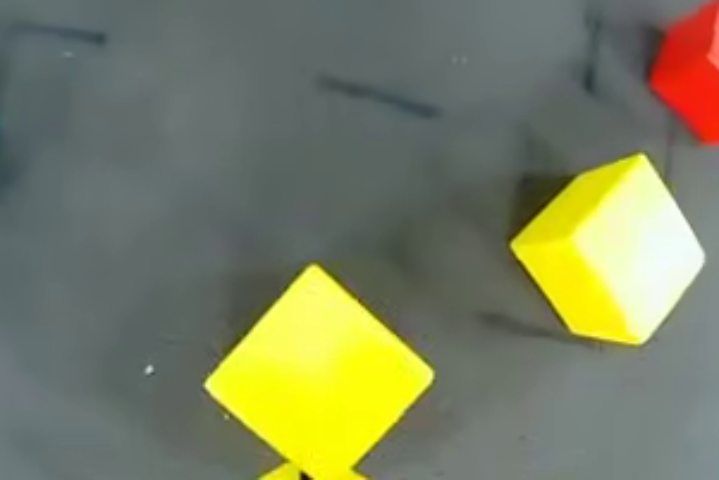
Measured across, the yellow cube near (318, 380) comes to 29 mm.
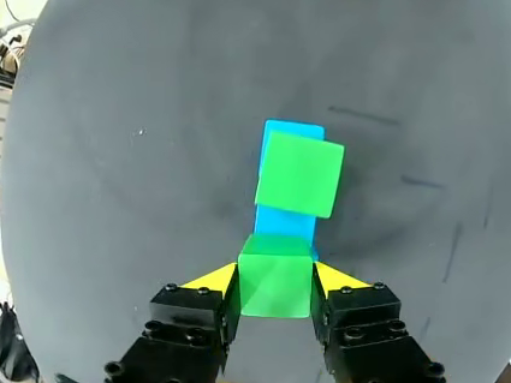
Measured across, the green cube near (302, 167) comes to 29 mm.
